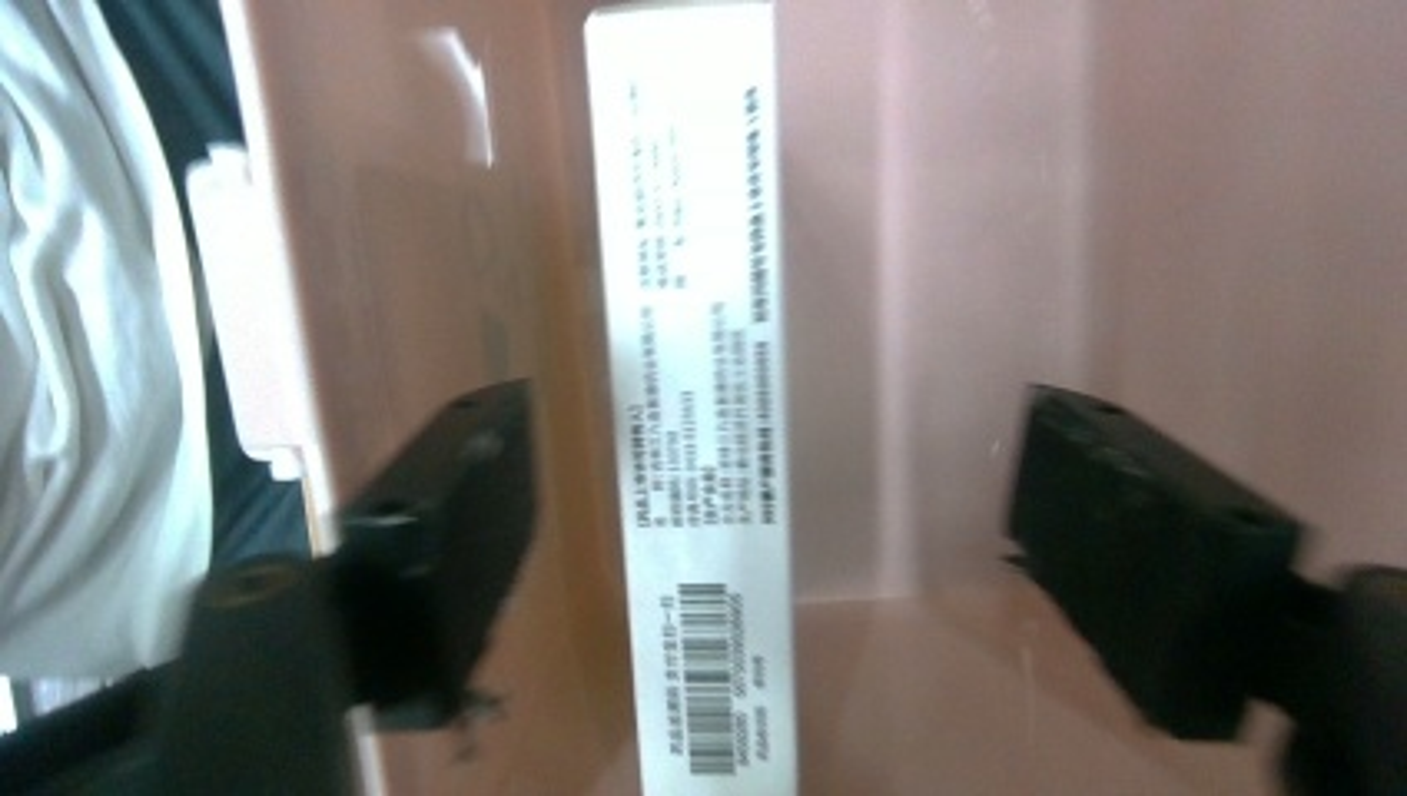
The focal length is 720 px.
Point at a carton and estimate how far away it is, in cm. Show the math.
Location: (708, 379)
Edge pixels: (615, 403), (781, 398)
Apparent size = √((781 - 615)² + (403 - 398)²) = 166 px
Real size ≈ 2.7 cm
Distance = focal length · real size / apparent size = 720 · 2.7 / 166 = 11.7 cm
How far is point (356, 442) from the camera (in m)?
0.081
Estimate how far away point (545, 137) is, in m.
0.189
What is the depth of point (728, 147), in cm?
10.9
